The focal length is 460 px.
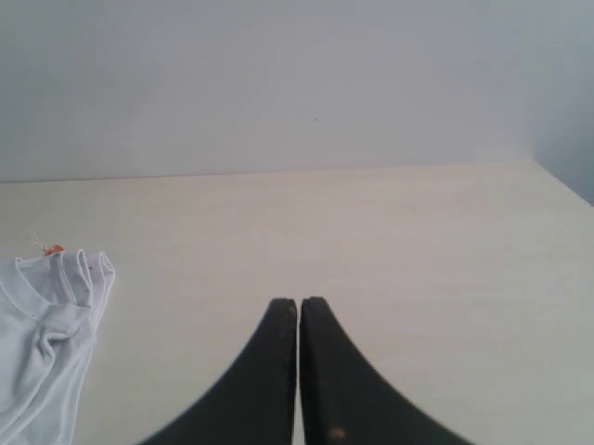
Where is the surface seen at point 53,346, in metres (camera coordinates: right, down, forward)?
(-0.198, 0.115, 0.378)

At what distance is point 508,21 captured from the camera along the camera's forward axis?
1.866 feet

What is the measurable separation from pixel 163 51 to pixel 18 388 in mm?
406

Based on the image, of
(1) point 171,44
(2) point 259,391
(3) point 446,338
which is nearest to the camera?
(2) point 259,391

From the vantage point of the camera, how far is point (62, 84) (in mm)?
593

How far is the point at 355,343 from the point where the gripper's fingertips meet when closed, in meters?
0.28

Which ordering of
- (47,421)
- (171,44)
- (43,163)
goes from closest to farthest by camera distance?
(47,421) → (171,44) → (43,163)

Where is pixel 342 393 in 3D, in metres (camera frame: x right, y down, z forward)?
(0.008, 0.030, 0.074)

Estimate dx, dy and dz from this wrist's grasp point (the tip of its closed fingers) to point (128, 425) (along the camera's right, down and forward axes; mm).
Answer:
(-119, 121, 204)

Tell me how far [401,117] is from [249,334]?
389mm

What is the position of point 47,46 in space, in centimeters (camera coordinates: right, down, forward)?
(-30.2, -19.4, 56.3)

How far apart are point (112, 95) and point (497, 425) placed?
0.56m

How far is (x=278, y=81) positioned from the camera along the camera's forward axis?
60.0 centimetres

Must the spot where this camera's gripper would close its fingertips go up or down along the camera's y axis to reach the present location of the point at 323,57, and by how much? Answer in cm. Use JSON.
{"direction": "up", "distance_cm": 22.2}

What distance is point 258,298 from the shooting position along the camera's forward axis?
437 millimetres

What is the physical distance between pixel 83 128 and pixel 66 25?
0.449 feet

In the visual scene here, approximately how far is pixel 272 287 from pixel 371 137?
0.31 meters

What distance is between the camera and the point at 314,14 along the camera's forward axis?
0.55 meters

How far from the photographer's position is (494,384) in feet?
1.16

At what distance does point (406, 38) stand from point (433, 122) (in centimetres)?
13.3

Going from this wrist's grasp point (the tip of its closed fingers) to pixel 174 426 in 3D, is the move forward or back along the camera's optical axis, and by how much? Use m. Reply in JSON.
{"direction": "back", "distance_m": 0.056}

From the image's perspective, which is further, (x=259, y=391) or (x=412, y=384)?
(x=412, y=384)

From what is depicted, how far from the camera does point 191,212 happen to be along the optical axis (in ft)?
1.89

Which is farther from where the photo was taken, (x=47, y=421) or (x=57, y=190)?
(x=57, y=190)

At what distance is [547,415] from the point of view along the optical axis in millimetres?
330

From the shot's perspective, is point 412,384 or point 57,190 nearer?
point 412,384

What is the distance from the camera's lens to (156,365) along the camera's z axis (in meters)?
0.37
